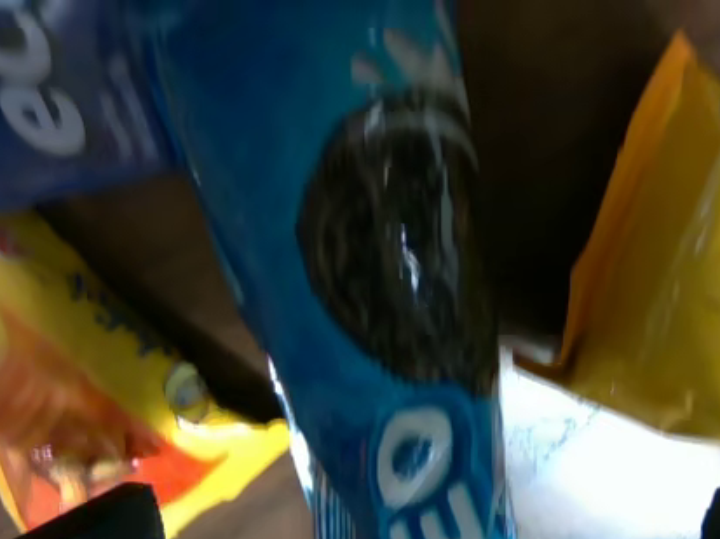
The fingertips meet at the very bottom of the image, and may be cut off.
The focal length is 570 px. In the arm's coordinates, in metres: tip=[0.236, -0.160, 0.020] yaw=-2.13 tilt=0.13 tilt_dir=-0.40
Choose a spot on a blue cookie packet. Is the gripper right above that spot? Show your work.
Blue cookie packet: at (28, 77)
Spot straight below the gripper: (421, 514)
Error right in the image ~ -0.059 m
Error up in the image ~ 0.068 m
Image right, in the arm's axes = (cos(yaw), sin(yaw)) = (cos(-2.13), sin(-2.13)) = (-0.531, -0.848)
Image up, in the arm's axes = (-sin(yaw), cos(yaw)) = (0.848, -0.531)
Move = error right * image right + error up * image up = -0.059 * (-0.531, -0.848) + 0.068 * (0.848, -0.531) = (0.089, 0.014) m
Target = tip + move = (0.236, -0.160) + (0.089, 0.014) = (0.325, -0.146) m
Distance to move = sqrt(0.089**2 + 0.014**2) = 0.090 m
Lined up (within 0.02 m)? 0.090 >= 0.02, so no
